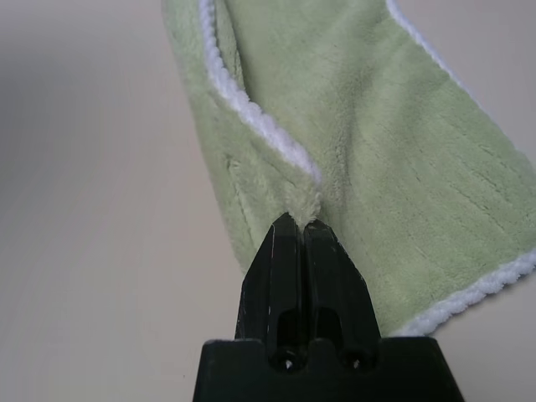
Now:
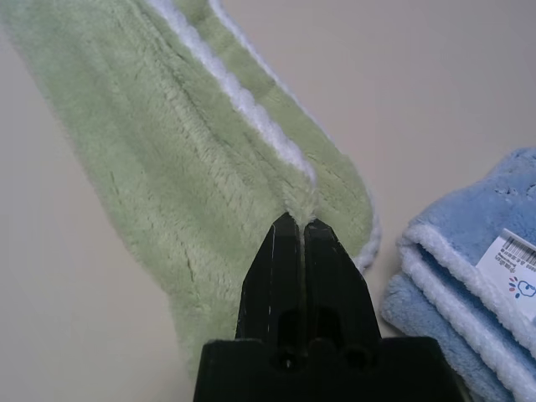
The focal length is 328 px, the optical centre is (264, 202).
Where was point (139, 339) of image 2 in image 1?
hidden
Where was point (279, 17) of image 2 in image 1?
[452, 24]
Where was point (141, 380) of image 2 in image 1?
hidden
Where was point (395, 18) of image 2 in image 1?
out of view
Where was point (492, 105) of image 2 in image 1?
out of view
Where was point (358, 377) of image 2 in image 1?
on the gripper
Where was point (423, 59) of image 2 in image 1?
out of view
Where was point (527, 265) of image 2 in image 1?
out of view
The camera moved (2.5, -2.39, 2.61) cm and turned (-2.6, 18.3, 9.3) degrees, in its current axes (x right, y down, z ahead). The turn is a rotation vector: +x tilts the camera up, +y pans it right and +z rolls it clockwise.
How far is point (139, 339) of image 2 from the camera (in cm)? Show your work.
In image 1: hidden, so can't triangulate
Estimated depth ≈ 13.6 cm
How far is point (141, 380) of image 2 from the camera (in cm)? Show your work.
In image 1: hidden, so can't triangulate
Estimated depth ≈ 13.1 cm
